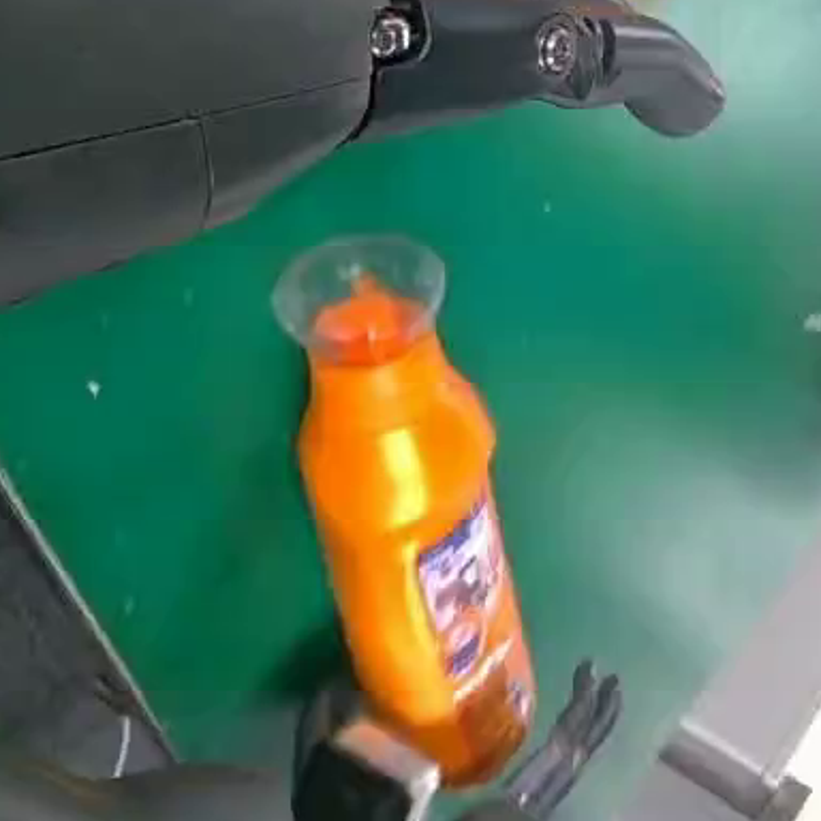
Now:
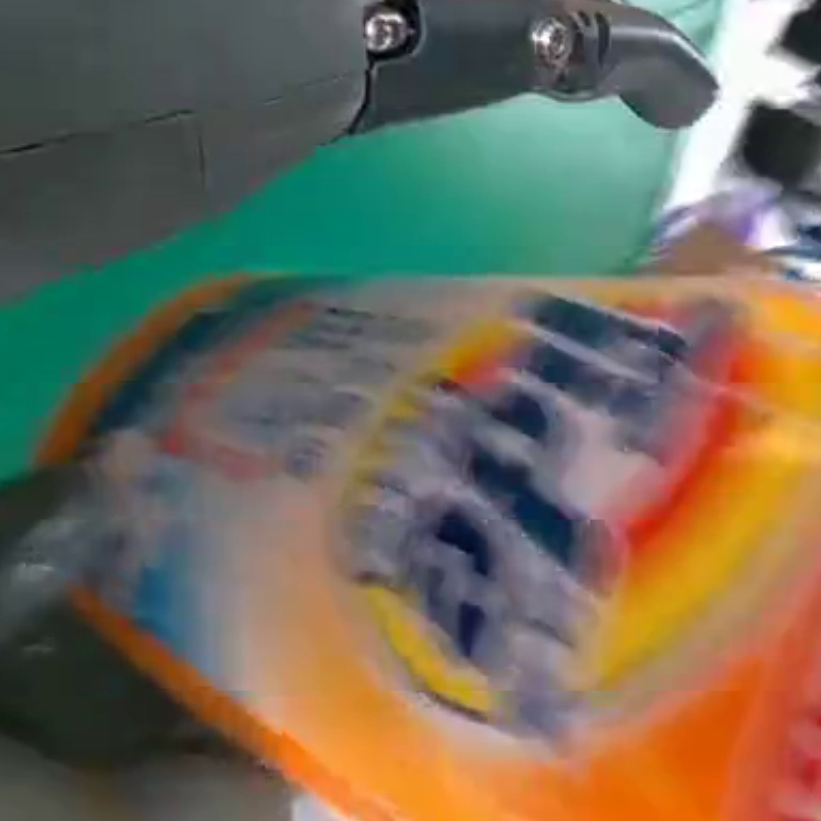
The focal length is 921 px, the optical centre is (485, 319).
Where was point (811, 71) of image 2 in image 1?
out of view
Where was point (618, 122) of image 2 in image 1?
out of view
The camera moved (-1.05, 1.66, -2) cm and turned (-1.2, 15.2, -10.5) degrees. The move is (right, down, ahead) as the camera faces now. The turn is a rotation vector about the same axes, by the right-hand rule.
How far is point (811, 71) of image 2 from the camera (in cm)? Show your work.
In image 1: out of view, so can't triangulate
Depth by eye ≈ 89.1 cm
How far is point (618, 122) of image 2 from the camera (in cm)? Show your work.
In image 1: out of view, so can't triangulate
Depth by eye ≈ 71.7 cm
